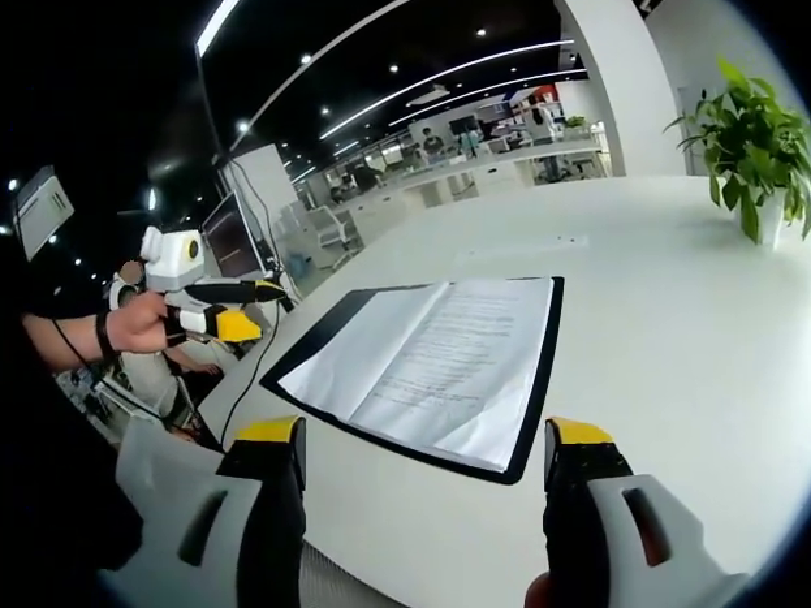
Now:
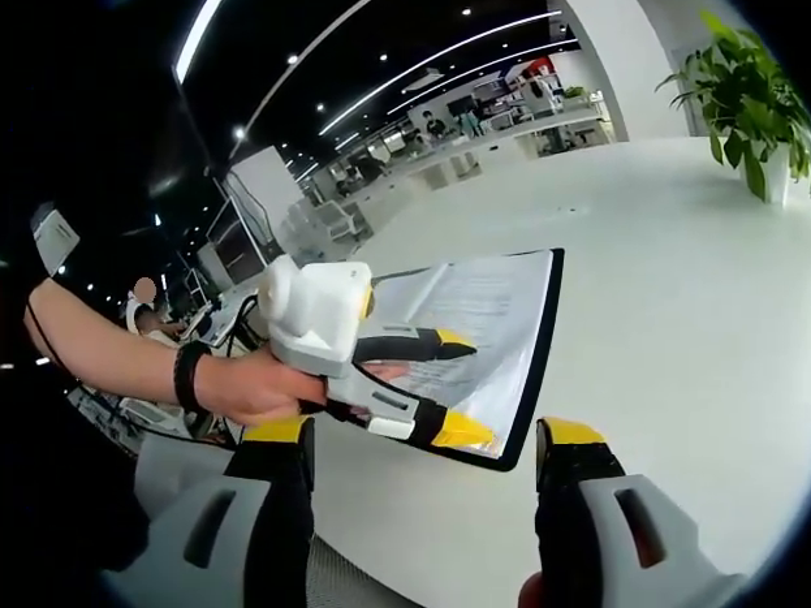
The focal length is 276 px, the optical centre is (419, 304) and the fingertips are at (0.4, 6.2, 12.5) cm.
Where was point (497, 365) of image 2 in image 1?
[501, 384]
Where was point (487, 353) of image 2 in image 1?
[491, 371]
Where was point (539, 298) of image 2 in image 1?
[541, 322]
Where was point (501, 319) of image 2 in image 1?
[505, 339]
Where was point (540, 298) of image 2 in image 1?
[542, 322]
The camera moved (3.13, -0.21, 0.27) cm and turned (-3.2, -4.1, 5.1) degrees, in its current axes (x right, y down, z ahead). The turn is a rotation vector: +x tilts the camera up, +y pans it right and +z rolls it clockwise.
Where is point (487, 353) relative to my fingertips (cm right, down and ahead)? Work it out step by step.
In image 1: (491, 371)
Lens distortion: small
With the camera's turn undone = (491, 371) rotated by (3.2, 4.1, -5.1) degrees = (517, 349)
Parallax in x = 517 - 487 = 30 px
Pixels from centre = 517 - 419 = 98 px
Depth = (focal length * move right - pixels from centre * move ahead) / parallax = (276 * 3.13 - 98 * 0.27) / 30 = (863.88 - 26.46) / 30 = 837.42 / 30 = 27.9 cm
Right of the camera ≈ 7.1 cm
Down from the camera ≈ 5.2 cm
From the fingertips = (right, down, depth) - fingertips = (7.1, 5.2, 27.9) - (0.4, 6.2, 12.5) = (6.7, -1.0, 15.4) cm
Would the fingertips close on that exact spot? no
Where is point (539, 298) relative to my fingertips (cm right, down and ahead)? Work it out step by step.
In image 1: (541, 322)
Lens distortion: small
With the camera's turn undone = (541, 322) rotated by (3.2, 4.1, -5.1) degrees = (566, 295)
Parallax in x = 566 - 539 = 27 px
Pixels from centre = 566 - 419 = 147 px
Depth = (focal length * move right - pixels from centre * move ahead) / parallax = (276 * 3.13 - 147 * 0.27) / 27 = (863.88 - 39.69) / 27 = 824.19 / 27 = 30.5 cm
Right of the camera ≈ 14.3 cm
Down from the camera ≈ -0.6 cm
From the fingertips = (right, down, depth) - fingertips = (14.3, -0.6, 30.5) - (0.4, 6.2, 12.5) = (13.9, -6.8, 18.0) cm
Would the fingertips close on that exact spot? no
